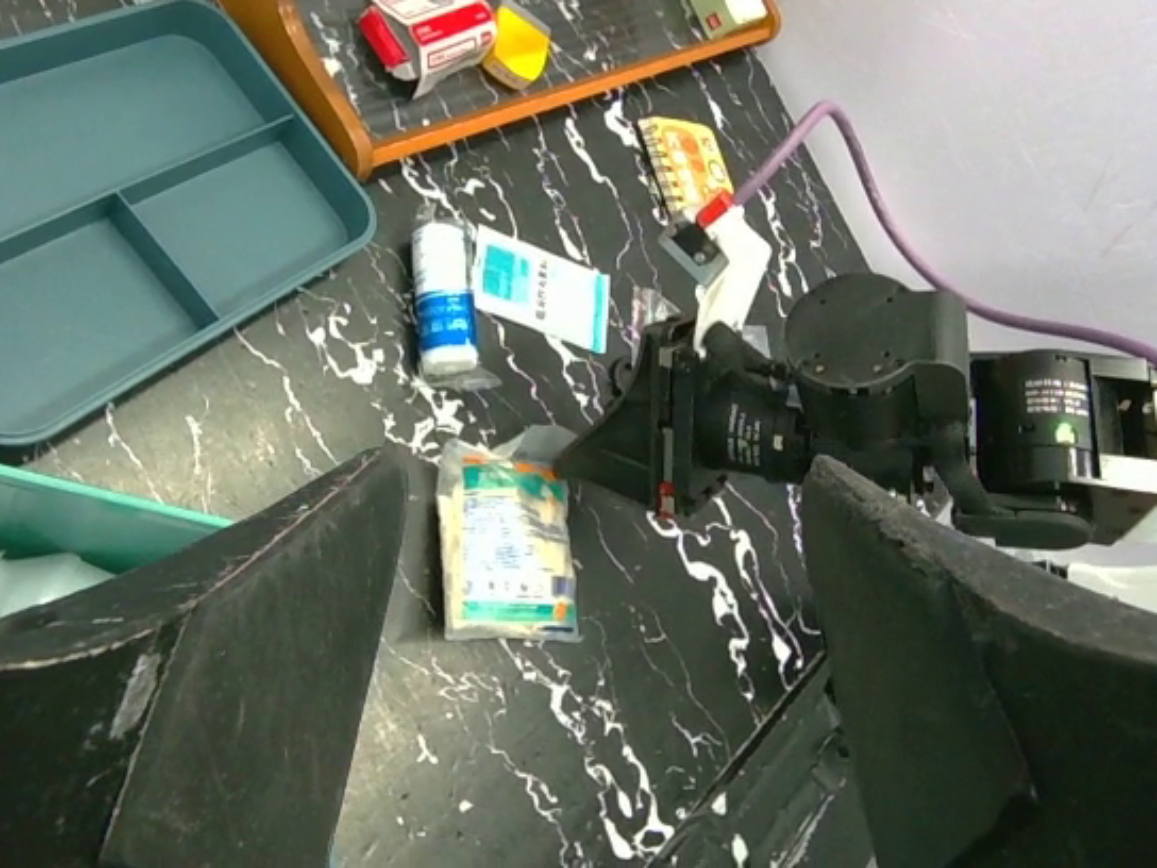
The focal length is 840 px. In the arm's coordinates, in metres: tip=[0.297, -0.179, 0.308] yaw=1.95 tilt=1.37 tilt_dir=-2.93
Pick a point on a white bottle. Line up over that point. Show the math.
White bottle: pixel (441, 249)
Where the gripper would land: (183, 630)
Gap right in the image: about 0.087 m
Gap up in the image: about 0.212 m
Image right, in the arm's axes = (cos(yaw), sin(yaw)) = (cos(1.95), sin(1.95)) = (-0.370, 0.929)
Image up, in the arm's axes = (-sin(yaw), cos(yaw)) = (-0.929, -0.370)
Move = gap right * image right + gap up * image up = 0.087 * (-0.370, 0.929) + 0.212 * (-0.929, -0.370) = (-0.229, 0.002) m
New position = tip + move = (0.297, -0.179) + (-0.229, 0.002) = (0.068, -0.177) m
Distance to move = sqrt((-0.229)^2 + 0.002^2) = 0.229 m
Lined up to begin with (within 0.02 m)? 0.229 >= 0.02, so no
